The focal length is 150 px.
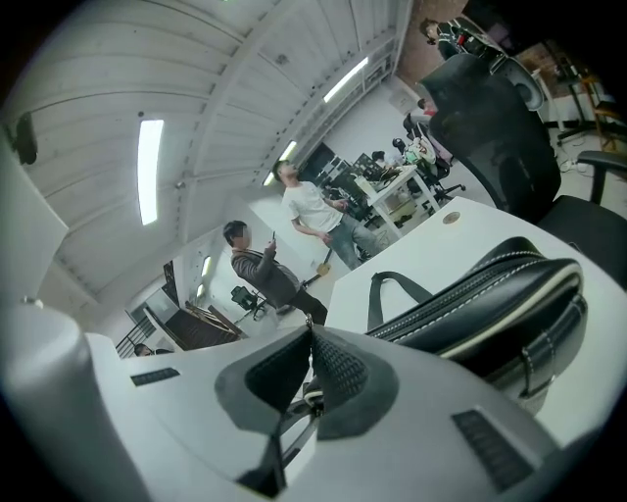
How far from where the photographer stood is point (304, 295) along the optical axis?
124.9cm

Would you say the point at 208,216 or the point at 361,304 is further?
the point at 208,216

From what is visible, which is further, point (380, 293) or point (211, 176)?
point (211, 176)

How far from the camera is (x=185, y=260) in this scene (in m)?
3.10

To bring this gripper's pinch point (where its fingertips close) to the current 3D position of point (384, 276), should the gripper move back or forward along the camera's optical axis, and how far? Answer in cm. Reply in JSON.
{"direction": "forward", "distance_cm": 28.7}

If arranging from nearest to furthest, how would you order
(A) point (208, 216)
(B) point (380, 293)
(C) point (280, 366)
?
1. (C) point (280, 366)
2. (B) point (380, 293)
3. (A) point (208, 216)

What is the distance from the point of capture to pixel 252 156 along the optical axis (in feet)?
8.34

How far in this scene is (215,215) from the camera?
3.07 meters

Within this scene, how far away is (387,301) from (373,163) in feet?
4.50

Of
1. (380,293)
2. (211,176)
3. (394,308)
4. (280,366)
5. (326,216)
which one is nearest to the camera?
(280,366)

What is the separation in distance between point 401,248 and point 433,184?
65.81 inches

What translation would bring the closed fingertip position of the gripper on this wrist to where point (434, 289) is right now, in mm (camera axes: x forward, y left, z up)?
(152, -266, -18)

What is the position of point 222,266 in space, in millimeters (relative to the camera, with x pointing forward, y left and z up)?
(4296, 2854, -311)

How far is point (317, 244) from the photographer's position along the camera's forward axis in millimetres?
3927

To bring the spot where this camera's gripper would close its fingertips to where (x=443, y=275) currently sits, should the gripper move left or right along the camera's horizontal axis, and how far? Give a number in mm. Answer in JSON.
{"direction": "right", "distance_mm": 295}

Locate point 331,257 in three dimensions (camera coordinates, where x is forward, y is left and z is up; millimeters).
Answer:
(3795, -492, -27)

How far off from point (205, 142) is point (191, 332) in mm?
5898

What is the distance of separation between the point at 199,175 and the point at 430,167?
299.9 cm

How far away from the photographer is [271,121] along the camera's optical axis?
204.1cm

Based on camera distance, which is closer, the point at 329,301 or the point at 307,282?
the point at 329,301

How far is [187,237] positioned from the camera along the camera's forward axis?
2.56m

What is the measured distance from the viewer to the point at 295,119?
2.39 m

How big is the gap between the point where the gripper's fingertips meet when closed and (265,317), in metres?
4.16

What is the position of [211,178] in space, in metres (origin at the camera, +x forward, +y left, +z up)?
(2.104, 1.759, 1.345)

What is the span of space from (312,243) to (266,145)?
249.2 cm

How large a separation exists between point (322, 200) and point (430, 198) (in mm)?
1092

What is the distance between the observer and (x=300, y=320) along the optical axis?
2.43 m
